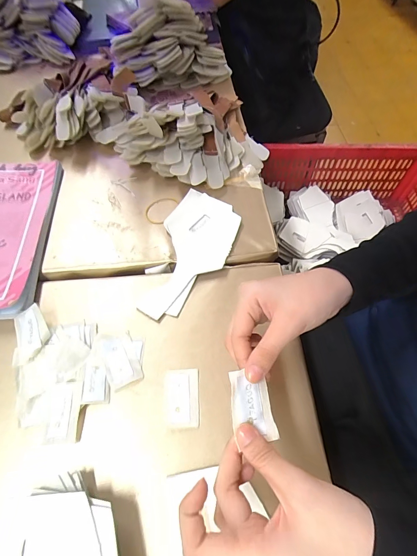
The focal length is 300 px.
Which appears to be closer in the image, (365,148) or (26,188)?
(26,188)

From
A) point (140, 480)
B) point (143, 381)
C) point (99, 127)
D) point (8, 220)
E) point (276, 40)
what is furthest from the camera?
point (276, 40)

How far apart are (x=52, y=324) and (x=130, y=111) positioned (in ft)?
1.137

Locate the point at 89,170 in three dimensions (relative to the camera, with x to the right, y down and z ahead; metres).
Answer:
(-0.183, -0.166, 0.466)

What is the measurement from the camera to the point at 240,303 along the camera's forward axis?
26.0 centimetres

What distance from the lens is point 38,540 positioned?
0.745 feet

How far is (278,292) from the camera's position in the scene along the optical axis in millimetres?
254

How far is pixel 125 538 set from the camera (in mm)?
254

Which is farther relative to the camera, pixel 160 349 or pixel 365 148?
pixel 365 148

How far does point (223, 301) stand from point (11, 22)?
2.320ft

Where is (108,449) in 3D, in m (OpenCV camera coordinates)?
(-0.095, 0.162, 0.286)

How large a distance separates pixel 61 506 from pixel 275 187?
80.5 cm

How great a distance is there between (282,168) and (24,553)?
0.841m

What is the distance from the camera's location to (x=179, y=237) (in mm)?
396

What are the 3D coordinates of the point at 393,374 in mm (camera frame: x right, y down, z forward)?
(205, 107, 336)

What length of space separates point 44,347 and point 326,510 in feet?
0.953

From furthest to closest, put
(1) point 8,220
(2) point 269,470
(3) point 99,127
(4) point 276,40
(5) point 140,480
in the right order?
(4) point 276,40, (3) point 99,127, (1) point 8,220, (5) point 140,480, (2) point 269,470

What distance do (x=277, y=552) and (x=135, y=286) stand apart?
28.1 cm

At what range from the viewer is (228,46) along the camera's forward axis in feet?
2.366

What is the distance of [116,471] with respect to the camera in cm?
27.8

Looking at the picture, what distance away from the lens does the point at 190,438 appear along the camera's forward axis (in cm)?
28.9

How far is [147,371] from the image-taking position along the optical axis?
1.056ft

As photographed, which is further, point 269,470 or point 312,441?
point 312,441
